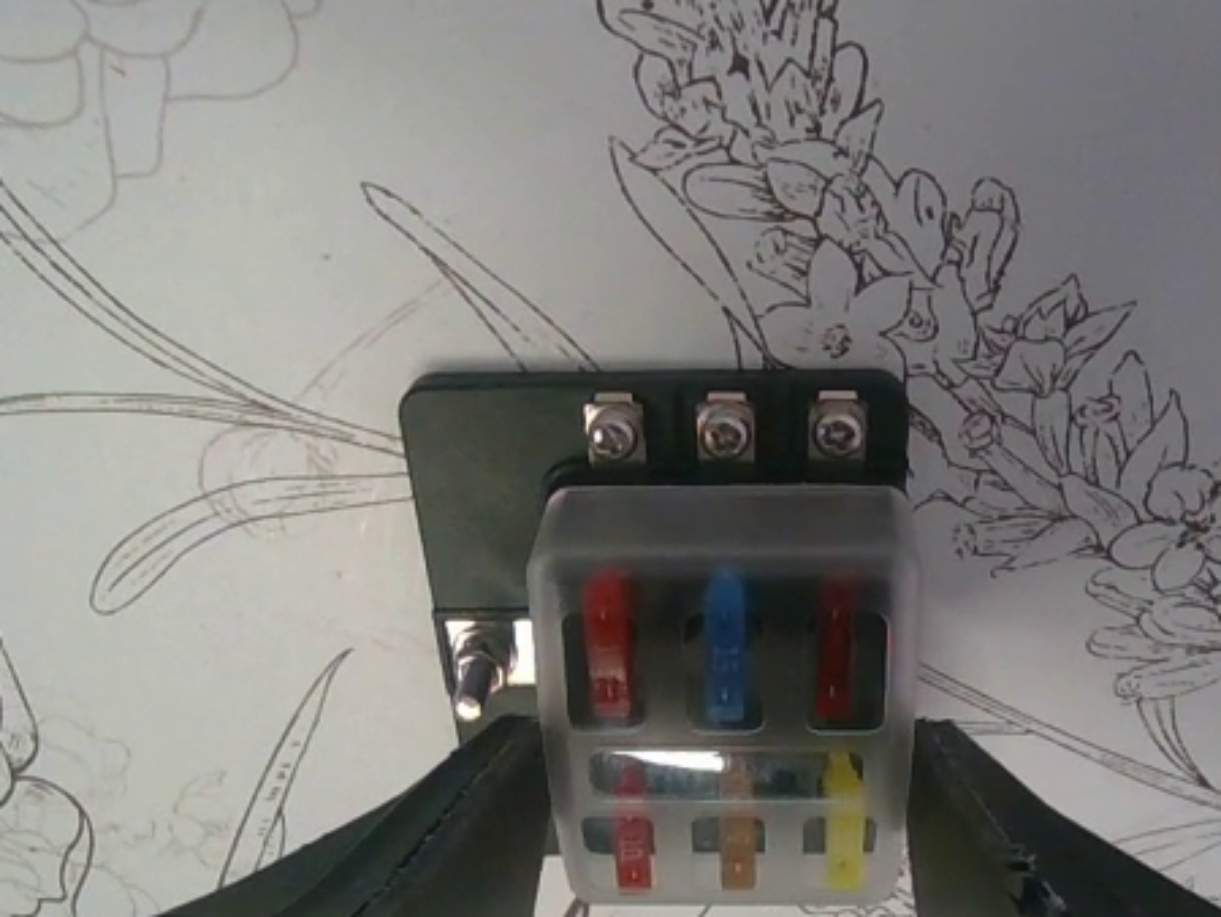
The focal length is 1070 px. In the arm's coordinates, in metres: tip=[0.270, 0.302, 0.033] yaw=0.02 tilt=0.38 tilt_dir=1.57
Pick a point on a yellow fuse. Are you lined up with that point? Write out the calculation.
Yellow fuse: pixel (842, 779)
Spot straight below the gripper: (697, 745)
Gap right in the picture ≈ 0.020 m
Gap up in the picture ≈ -0.001 m
Picture right, in the arm's axes = (cos(yaw), sin(yaw)) = (cos(0.02), sin(0.02)) = (1.000, 0.020)
Picture up, in the arm's axes = (-sin(yaw), cos(yaw)) = (-0.020, 1.000)
Move = gap right × picture right + gap up × picture up = 0.020 × (1.000, 0.020) + (-0.001) × (-0.020, 1.000) = (0.020, -0.001) m
New position = tip + move = (0.270, 0.302) + (0.020, -0.001) = (0.290, 0.301) m
Distance to move = √(0.020² + (-0.001)²) = 0.02002 m
Lined up (within 0.02 m)? 0.02002 ≥ 0.02, so no
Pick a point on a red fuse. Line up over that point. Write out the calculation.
Red fuse: pixel (606, 595)
Spot straight below the gripper: (697, 745)
Gap right in the picture ≈ -0.010 m
Gap up in the picture ≈ 0.026 m
Picture right, in the arm's axes = (cos(yaw), sin(yaw)) = (cos(0.02), sin(0.02)) = (1.000, 0.020)
Picture up, in the arm's axes = (-sin(yaw), cos(yaw)) = (-0.020, 1.000)
Move = gap right × picture right + gap up × picture up = -0.010 × (1.000, 0.020) + 0.026 × (-0.020, 1.000) = (-0.011, 0.026) m
New position = tip + move = (0.270, 0.302) + (-0.011, 0.026) = (0.259, 0.328) m
Distance to move = √((-0.011)² + 0.026²) = 0.028 m
Lined up before the move (within 0.02 m)? 0.028 ≥ 0.02, so no
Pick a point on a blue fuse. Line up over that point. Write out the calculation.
Blue fuse: pixel (725, 595)
Spot straight below the gripper: (697, 745)
Gap right in the picture ≈ 0.005 m
Gap up in the picture ≈ 0.026 m
Picture right, in the arm's axes = (cos(yaw), sin(yaw)) = (cos(0.02), sin(0.02)) = (1.000, 0.020)
Picture up, in the arm's axes = (-sin(yaw), cos(yaw)) = (-0.020, 1.000)
Move = gap right × picture right + gap up × picture up = 0.005 × (1.000, 0.020) + 0.026 × (-0.020, 1.000) = (0.004, 0.026) m
New position = tip + move = (0.270, 0.302) + (0.004, 0.026) = (0.274, 0.328) m
Distance to move = √(0.004² + 0.026²) = 0.026 m
Lined up before the move (within 0.02 m)? 0.026 ≥ 0.02, so no
